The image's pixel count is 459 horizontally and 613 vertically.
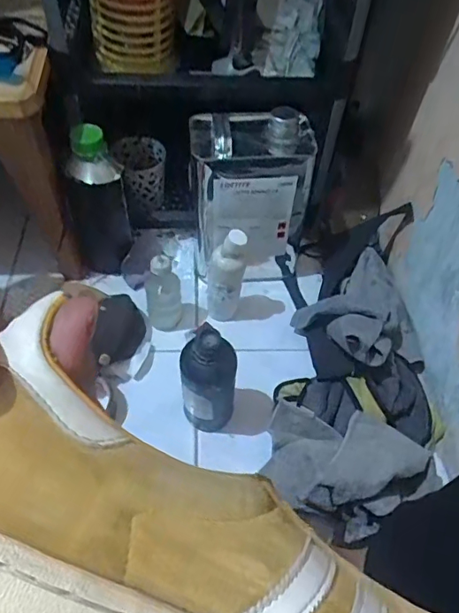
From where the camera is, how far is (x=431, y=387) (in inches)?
27.44

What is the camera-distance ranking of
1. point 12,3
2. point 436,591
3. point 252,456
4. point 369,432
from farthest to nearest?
1. point 12,3
2. point 252,456
3. point 369,432
4. point 436,591

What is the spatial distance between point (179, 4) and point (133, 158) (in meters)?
0.243

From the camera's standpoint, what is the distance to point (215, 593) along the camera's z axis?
0.138 m

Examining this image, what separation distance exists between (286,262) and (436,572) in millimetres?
586

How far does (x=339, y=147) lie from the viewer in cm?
97.7

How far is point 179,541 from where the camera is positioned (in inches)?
5.46

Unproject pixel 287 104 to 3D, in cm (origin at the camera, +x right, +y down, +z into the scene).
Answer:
(7.8, -26.8, 68.3)

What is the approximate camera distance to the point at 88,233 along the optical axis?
770 mm

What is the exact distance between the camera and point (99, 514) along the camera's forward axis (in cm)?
13.2

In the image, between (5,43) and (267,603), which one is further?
(5,43)

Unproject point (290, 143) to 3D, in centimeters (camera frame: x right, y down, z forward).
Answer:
(8.1, -21.3, 67.0)

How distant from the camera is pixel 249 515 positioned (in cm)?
15.8

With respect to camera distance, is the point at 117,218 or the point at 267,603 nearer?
the point at 267,603

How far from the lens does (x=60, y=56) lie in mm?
641

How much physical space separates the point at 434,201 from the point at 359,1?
0.897 feet

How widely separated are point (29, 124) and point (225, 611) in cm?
59.1

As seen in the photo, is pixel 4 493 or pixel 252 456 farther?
pixel 252 456

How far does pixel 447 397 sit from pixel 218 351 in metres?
0.329

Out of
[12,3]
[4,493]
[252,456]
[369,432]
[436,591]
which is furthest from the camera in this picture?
[12,3]

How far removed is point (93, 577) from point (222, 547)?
0.125 ft

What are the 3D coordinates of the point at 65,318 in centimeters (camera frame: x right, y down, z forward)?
(-5.0, 0.4, 15.1)

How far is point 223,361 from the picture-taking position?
0.559m
